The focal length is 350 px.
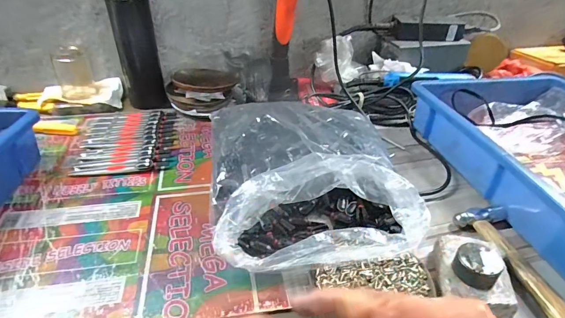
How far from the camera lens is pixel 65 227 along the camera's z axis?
39.6cm

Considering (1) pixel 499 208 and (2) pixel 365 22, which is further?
(2) pixel 365 22

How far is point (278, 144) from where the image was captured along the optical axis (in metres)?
0.448

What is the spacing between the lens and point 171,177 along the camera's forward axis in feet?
1.572

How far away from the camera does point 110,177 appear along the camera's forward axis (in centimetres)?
47.2

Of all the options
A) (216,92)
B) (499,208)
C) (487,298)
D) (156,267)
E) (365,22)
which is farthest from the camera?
(365,22)

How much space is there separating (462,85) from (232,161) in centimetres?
44.0

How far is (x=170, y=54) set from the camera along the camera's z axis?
66.5 cm

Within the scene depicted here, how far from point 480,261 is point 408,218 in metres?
0.079

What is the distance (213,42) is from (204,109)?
150 millimetres

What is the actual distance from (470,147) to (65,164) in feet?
1.816

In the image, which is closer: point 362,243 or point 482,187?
point 362,243

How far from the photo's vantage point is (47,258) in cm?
36.3

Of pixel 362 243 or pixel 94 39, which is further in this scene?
pixel 94 39

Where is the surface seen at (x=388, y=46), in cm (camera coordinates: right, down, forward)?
(21.5, -22.7, 71.5)

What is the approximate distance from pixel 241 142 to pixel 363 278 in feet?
0.709

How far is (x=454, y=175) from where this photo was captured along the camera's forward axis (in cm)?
50.7

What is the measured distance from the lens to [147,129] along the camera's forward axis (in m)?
0.558

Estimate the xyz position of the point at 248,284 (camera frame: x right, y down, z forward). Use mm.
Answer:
(-33, 123, 346)

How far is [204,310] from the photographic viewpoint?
32.0 cm

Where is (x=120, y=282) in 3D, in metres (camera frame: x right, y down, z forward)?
(-0.157, 0.120, 0.342)

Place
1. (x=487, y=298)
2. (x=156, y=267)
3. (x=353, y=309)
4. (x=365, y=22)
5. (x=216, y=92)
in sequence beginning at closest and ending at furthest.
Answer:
1. (x=353, y=309)
2. (x=487, y=298)
3. (x=156, y=267)
4. (x=216, y=92)
5. (x=365, y=22)

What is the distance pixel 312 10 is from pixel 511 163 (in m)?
0.473
